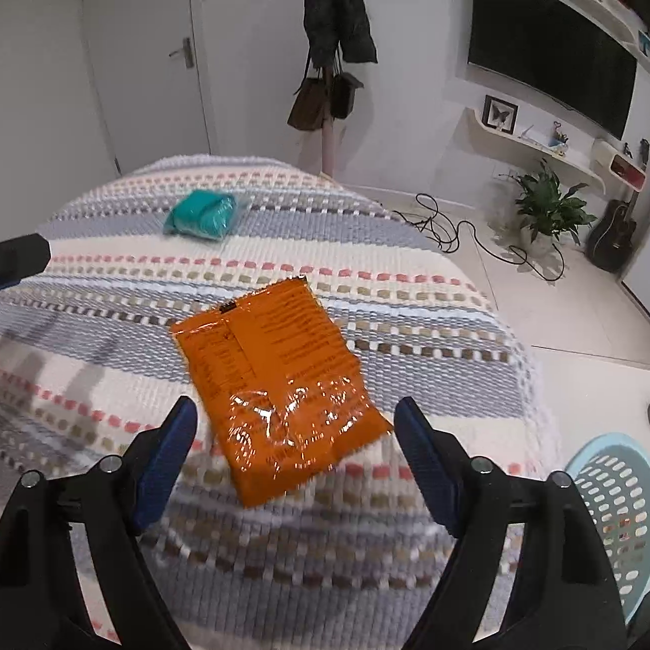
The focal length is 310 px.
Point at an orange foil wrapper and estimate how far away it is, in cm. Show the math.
Position in the image: (278, 380)
Endpoints: (209, 418), (349, 352)
Apparent size = sqrt((349 - 209)^2 + (418 - 352)^2) = 155 px
Actual size: about 7.7 cm
Distance from the camera = focal length * actual size / apparent size = 310 * 7.7 / 155 = 15.4 cm
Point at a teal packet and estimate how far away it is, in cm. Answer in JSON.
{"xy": [205, 213], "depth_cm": 21.5}
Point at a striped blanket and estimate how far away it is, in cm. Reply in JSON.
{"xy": [47, 373], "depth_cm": 15.5}
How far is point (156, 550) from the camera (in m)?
0.104
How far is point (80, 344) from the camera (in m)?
0.169
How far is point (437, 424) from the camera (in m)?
0.145
